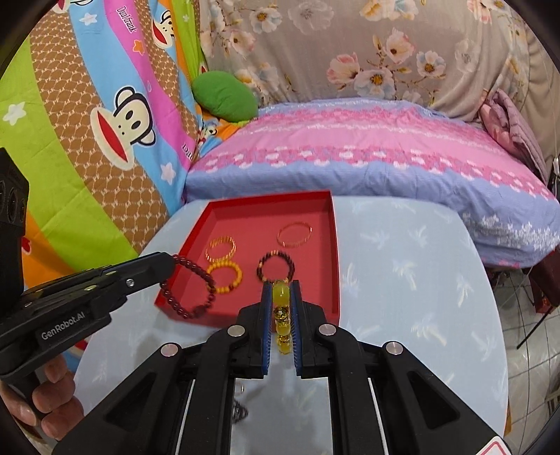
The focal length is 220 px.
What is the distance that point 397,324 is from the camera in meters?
0.22

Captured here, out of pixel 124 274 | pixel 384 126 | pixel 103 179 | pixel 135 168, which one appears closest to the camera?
pixel 124 274

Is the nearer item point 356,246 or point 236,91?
point 356,246

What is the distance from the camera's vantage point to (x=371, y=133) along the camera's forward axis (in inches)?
23.93

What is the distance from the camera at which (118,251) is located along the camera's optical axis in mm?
375

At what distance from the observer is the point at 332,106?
91.7 cm

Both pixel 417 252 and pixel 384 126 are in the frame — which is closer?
pixel 417 252

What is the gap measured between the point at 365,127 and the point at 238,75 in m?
0.74

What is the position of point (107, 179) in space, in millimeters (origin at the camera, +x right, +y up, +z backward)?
(-380, 124, -350)

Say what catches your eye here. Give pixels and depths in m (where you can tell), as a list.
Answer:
- dark red bead bracelet (191, 287)
- red tray (273, 202): 0.404 m
- yellow bead bracelet (282, 315)
- table (403, 280): 0.266 m

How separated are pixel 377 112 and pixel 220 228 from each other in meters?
0.86

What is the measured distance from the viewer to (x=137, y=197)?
0.42m

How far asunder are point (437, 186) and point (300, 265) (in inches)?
14.13

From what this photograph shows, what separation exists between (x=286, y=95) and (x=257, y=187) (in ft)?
2.76

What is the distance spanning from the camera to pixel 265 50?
2.687ft

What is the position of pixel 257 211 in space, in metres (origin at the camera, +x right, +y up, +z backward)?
(-0.046, 0.047, -0.422)

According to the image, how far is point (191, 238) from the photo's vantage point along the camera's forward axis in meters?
0.36

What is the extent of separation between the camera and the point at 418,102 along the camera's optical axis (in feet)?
2.72
